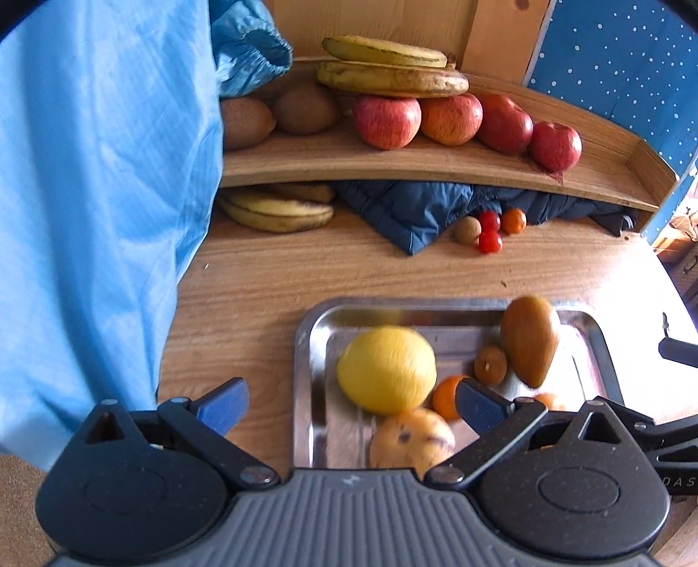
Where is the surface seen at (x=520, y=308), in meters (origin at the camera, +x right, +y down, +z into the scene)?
(0.133, 0.004, 0.231)

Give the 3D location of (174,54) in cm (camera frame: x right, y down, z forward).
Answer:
(-12.8, -17.8, 15.4)

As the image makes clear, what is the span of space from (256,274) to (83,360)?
0.535ft

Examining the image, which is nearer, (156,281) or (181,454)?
(181,454)

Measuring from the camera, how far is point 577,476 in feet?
0.163

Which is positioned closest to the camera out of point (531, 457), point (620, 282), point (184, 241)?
point (531, 457)

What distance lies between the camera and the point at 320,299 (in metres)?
0.267

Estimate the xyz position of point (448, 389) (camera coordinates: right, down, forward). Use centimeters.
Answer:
(6.6, 6.0, 21.0)

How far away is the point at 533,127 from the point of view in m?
0.284

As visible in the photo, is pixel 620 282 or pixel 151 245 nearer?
pixel 151 245

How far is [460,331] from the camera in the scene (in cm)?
26.1

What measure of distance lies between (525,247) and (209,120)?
342 millimetres

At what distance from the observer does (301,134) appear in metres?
0.282

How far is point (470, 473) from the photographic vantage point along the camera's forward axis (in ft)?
0.198

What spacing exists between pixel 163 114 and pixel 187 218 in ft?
0.329

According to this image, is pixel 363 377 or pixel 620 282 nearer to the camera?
pixel 363 377

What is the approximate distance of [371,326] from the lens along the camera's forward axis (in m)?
0.255

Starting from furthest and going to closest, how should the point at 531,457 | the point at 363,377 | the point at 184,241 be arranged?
the point at 184,241
the point at 363,377
the point at 531,457

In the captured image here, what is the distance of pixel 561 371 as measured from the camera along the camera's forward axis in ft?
0.815

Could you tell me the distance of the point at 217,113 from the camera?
0.674 feet

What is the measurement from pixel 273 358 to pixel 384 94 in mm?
235

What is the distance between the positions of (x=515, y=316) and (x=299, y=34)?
0.339 m
